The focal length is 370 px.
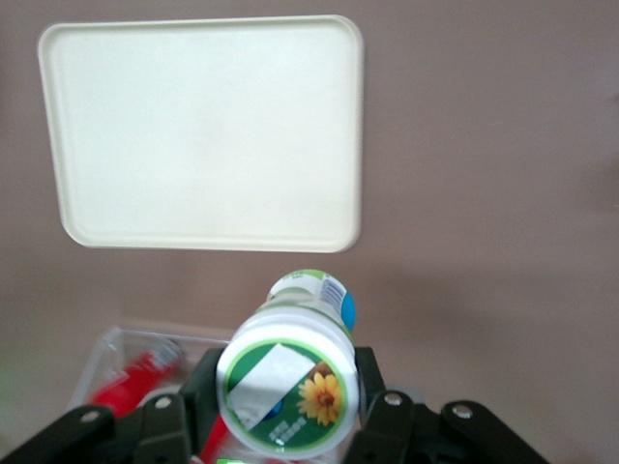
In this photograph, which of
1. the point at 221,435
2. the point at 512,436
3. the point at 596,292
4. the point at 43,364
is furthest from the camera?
the point at 43,364

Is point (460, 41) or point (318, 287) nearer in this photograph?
point (318, 287)

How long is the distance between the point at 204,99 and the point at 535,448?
63.5cm

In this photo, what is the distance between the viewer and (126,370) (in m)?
0.441

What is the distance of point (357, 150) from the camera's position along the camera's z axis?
1.459ft

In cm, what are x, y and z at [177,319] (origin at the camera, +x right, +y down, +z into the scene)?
(-18.9, 12.1, 51.6)

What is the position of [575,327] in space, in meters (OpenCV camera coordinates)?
(0.331, 0.120, 0.466)

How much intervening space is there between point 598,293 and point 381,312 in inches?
10.46

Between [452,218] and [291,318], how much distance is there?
0.365m

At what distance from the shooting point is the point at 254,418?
0.443 feet

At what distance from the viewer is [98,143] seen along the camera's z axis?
1.550ft

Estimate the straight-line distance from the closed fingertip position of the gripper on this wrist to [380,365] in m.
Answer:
0.383

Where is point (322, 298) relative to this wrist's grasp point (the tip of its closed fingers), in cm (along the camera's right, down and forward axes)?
(1.4, -2.3, 2.0)

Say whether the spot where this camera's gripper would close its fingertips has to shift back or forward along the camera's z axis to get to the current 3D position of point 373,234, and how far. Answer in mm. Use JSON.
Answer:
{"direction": "forward", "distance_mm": 311}

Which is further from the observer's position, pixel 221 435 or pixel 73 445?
pixel 221 435

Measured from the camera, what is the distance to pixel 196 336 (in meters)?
0.518

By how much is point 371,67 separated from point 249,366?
0.387 metres

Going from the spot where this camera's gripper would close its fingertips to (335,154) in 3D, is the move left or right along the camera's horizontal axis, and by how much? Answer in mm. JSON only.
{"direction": "right", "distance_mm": 35}

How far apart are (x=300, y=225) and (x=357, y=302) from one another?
0.125m

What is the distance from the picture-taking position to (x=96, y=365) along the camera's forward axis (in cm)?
53.2

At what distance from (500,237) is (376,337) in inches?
7.93

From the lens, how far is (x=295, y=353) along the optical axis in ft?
0.430

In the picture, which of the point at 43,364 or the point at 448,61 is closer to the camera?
the point at 448,61

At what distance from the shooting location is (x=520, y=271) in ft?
1.502

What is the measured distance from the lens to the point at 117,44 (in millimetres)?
445

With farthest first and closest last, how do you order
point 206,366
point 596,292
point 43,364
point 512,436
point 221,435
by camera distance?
point 43,364 > point 596,292 > point 221,435 > point 206,366 > point 512,436

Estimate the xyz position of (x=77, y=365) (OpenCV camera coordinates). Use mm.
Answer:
(-350, 198, 547)
